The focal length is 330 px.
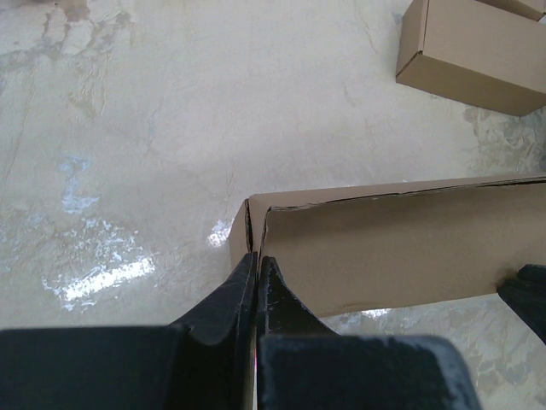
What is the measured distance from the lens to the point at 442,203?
18.0 centimetres

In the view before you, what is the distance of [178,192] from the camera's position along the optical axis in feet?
1.093

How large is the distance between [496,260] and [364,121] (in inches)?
9.53

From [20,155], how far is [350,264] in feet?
1.070

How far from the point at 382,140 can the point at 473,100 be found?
0.442 ft

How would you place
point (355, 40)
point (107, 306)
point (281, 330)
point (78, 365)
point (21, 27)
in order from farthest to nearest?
point (355, 40) → point (21, 27) → point (107, 306) → point (281, 330) → point (78, 365)

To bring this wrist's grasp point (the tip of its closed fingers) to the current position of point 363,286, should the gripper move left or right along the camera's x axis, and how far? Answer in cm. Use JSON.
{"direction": "right", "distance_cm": 5.1}

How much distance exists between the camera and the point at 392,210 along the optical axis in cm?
17.5

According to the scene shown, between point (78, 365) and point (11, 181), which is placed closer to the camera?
point (78, 365)

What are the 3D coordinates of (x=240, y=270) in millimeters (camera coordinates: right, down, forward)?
(-14, 23, 120)

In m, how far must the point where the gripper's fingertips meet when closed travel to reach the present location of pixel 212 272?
0.191

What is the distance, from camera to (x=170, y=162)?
1.104 feet

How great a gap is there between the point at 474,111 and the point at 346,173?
0.197 m

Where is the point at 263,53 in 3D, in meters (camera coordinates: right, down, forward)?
(-0.017, -0.175, 0.376)

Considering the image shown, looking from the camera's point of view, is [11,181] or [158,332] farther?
[11,181]

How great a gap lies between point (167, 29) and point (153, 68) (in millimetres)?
50

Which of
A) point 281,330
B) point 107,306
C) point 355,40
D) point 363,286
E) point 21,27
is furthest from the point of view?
point 355,40

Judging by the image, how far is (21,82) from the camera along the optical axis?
1.060 ft

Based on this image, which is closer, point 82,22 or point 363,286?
point 363,286

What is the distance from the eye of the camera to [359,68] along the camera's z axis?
1.297 feet

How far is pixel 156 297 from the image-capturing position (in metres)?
0.313

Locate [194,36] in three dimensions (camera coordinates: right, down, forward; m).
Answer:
(-0.092, -0.189, 0.364)

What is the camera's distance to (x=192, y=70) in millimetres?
357

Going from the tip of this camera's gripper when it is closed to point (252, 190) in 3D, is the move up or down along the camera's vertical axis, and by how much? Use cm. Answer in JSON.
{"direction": "up", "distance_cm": 4.2}

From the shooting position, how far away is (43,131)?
0.319m

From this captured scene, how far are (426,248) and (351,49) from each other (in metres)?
0.309

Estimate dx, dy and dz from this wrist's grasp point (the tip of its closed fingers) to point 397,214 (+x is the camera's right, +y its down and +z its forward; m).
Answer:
(0.070, -0.021, 0.026)
